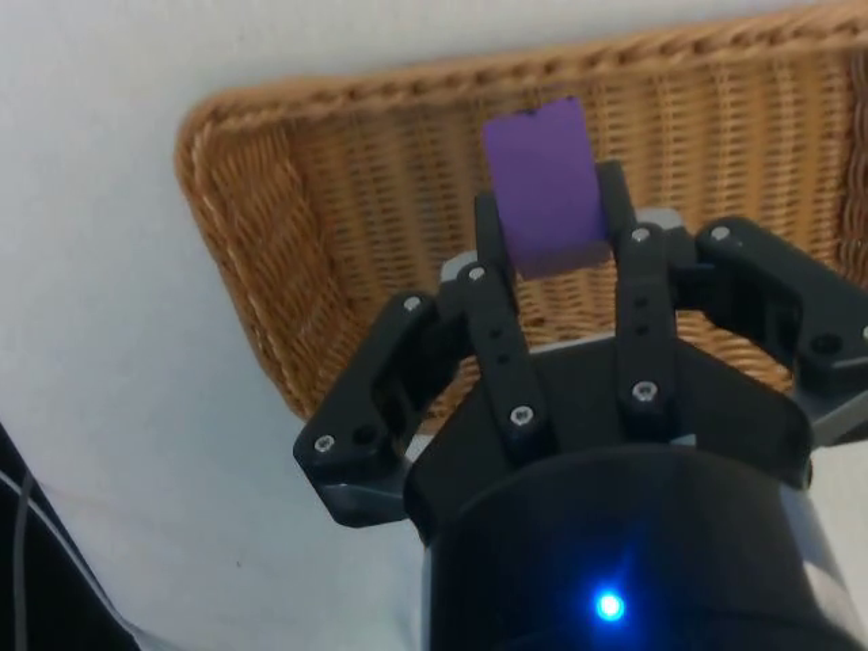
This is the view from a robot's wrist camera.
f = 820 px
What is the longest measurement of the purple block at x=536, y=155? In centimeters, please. Along its longest axis, the purple block at x=536, y=155 measures 4.0 cm.
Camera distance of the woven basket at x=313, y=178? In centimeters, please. Looking through the camera, the woven basket at x=313, y=178 is about 38.3 cm away.
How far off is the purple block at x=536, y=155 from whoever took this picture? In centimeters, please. The depth of the purple block at x=536, y=155 is 20.4 cm.
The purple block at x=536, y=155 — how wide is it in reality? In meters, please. A grasp on the purple block at x=536, y=155 requires a jaw opening of about 0.025 m.
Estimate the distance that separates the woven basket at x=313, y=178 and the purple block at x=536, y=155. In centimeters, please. The estimated distance from the purple block at x=536, y=155 to the woven basket at x=313, y=178 is 19.9 cm.
